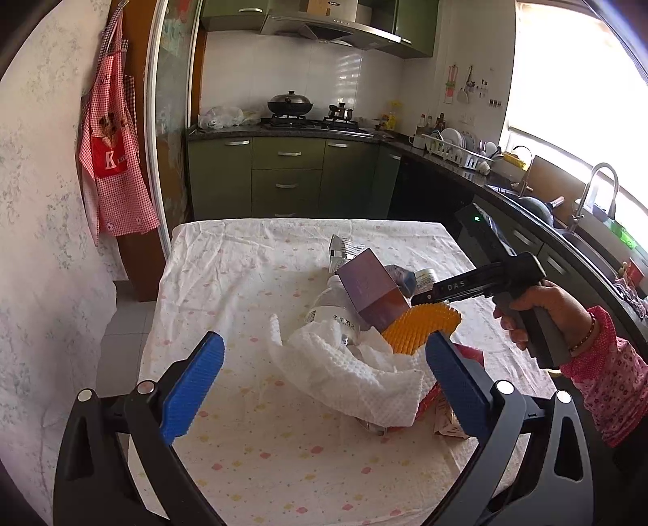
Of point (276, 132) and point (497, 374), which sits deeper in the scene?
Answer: Point (276, 132)
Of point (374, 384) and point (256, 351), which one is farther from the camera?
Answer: Point (256, 351)
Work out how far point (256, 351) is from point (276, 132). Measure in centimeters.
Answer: About 141 cm
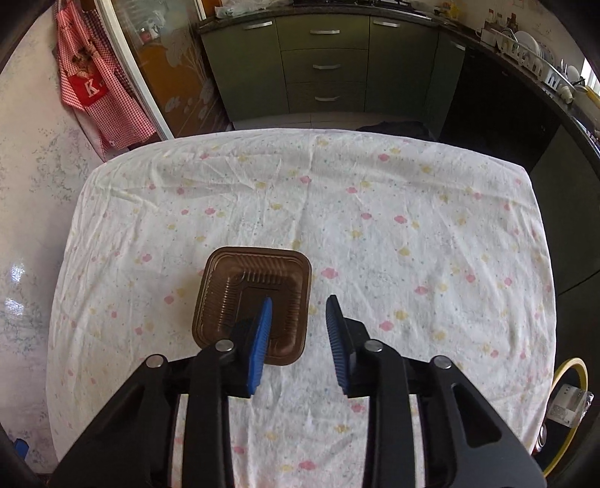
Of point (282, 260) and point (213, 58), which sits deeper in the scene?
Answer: Point (213, 58)
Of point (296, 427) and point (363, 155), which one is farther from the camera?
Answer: Point (363, 155)
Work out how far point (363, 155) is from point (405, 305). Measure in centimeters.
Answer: About 13 cm
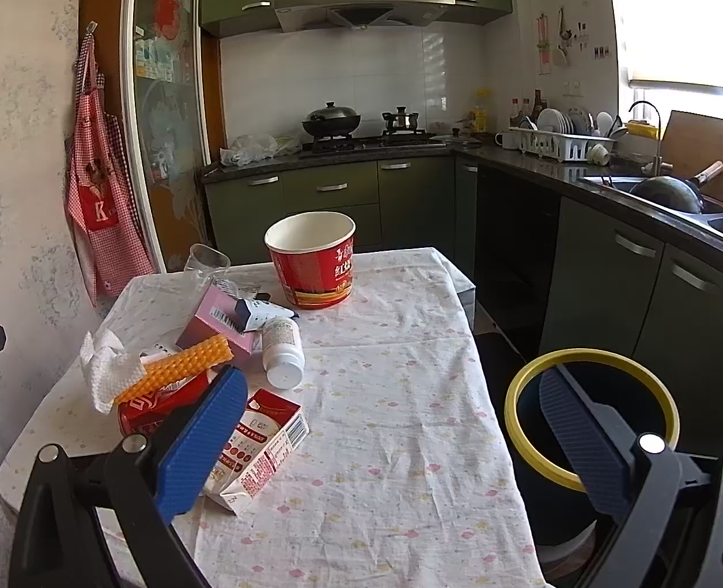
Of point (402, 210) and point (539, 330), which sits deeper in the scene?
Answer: Point (402, 210)
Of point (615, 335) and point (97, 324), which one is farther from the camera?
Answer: Point (97, 324)
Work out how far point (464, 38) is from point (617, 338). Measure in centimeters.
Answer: About 206 cm
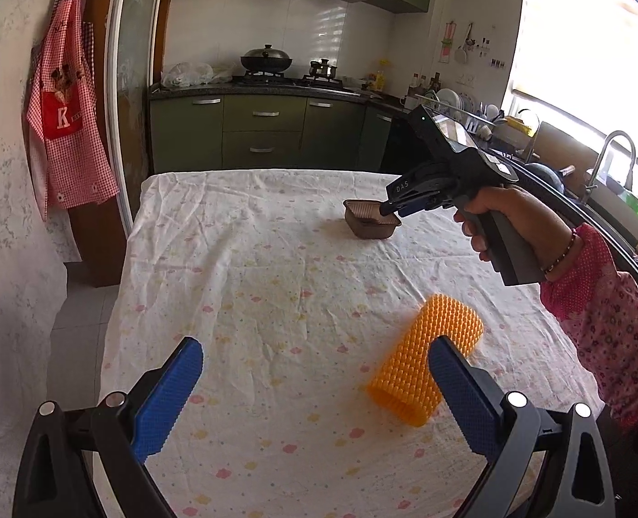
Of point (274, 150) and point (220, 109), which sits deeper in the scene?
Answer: Point (274, 150)
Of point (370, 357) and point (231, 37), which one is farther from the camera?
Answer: Point (231, 37)
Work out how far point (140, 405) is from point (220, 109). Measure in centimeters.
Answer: About 153 cm
